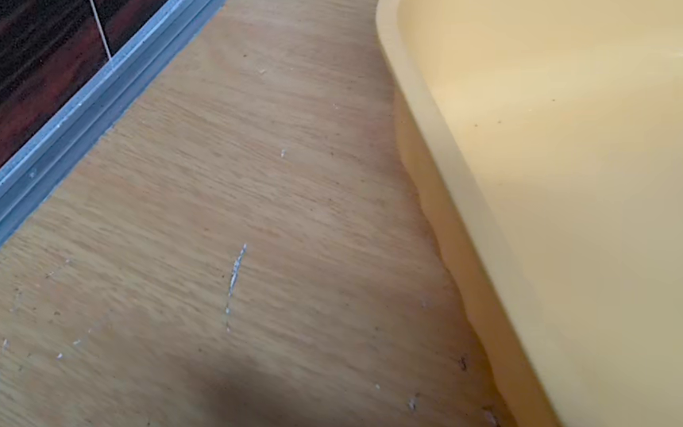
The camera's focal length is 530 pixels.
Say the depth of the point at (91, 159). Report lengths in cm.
24.9 cm
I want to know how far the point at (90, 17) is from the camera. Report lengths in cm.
31.0 cm
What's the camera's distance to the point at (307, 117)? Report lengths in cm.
26.7 cm
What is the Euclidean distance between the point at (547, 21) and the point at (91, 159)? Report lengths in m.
0.215 m
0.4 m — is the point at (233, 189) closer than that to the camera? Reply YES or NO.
YES
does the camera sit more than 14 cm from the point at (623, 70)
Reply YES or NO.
YES
